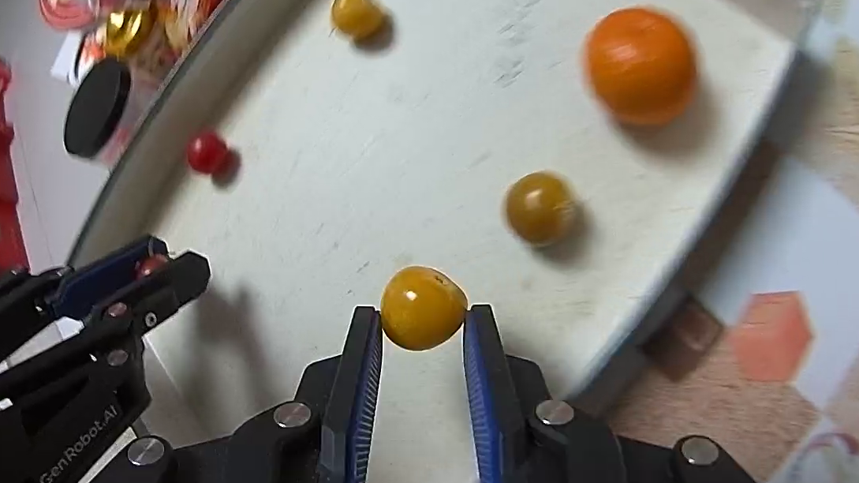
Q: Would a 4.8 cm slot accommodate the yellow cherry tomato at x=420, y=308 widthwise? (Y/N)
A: Y
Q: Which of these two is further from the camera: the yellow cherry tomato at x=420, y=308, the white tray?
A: That's the white tray.
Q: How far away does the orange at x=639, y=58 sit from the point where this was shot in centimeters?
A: 12.6 cm.
